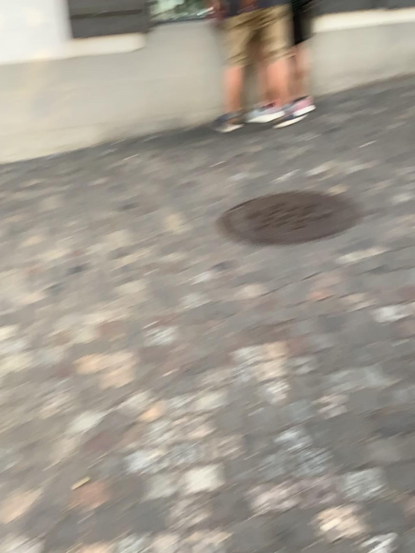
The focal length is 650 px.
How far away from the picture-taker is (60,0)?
4.57 meters

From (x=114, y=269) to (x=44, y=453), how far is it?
1.22 m

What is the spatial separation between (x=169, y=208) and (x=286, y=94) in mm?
1826

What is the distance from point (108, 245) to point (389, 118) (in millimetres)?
2544

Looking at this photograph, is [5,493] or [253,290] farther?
[253,290]

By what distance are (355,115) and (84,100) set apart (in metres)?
2.07

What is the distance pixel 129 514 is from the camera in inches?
66.6

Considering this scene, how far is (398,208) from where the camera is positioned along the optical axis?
3265mm

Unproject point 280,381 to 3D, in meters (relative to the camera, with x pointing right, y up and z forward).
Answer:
(0.24, -0.35, 2.16)

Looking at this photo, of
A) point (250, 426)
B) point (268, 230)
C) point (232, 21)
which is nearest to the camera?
point (250, 426)

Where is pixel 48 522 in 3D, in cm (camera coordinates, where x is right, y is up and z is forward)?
(-41, -64, 168)

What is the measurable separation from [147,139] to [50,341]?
2.80 m

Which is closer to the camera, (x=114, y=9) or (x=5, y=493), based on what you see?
(x=5, y=493)

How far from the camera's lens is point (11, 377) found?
2.28 meters

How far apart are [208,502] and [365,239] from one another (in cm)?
167

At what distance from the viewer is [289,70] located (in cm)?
484

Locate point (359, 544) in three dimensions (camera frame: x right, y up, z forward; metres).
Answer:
(0.36, -0.64, 1.56)

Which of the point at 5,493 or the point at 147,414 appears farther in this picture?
the point at 147,414

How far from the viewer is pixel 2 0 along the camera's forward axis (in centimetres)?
446

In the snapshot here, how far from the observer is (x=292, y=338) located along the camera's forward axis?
2369 millimetres

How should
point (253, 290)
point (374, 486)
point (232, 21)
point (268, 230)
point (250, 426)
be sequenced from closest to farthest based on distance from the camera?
point (374, 486), point (250, 426), point (253, 290), point (268, 230), point (232, 21)

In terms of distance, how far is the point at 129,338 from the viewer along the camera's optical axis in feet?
8.10

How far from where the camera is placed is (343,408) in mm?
2003
